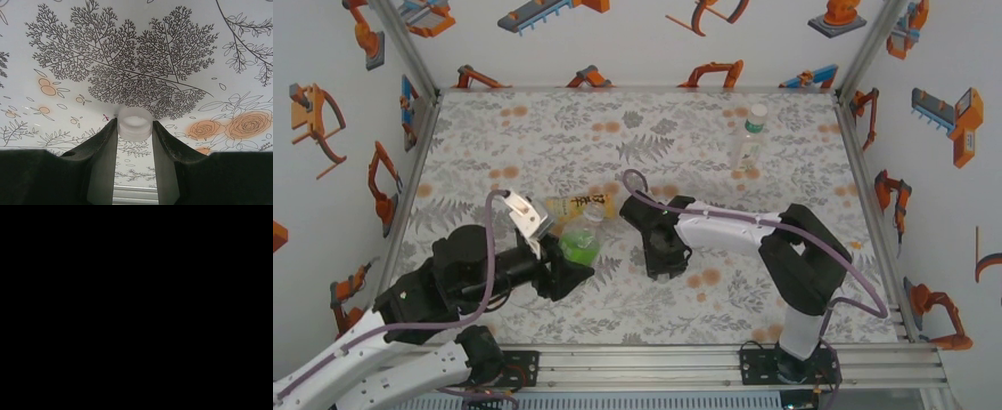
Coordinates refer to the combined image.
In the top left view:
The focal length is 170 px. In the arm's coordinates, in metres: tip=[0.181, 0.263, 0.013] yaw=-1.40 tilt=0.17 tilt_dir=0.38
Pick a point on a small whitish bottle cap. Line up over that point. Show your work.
Small whitish bottle cap: pixel (134, 123)
Where the gripper would land: (135, 123)
Gap right in the picture ≈ -0.001 m
Gap up in the picture ≈ 0.001 m
Picture right, in the arm's axes = (cos(yaw), sin(yaw)) = (cos(-1.40), sin(-1.40)) = (0.170, -0.985)
Picture up, in the arm's axes = (-sin(yaw), cos(yaw)) = (0.985, 0.170)
Move = gap right · picture right + gap up · picture up = -0.001 · (0.170, -0.985) + 0.001 · (0.985, 0.170) = (0.001, 0.001) m
Goal = tip + move = (0.181, 0.263) + (0.001, 0.001) = (0.182, 0.264) m
Distance to move = √(0.001² + 0.001²) = 0.001 m
Already lined up (within 0.02 m)? 0.001 < 0.02, so yes
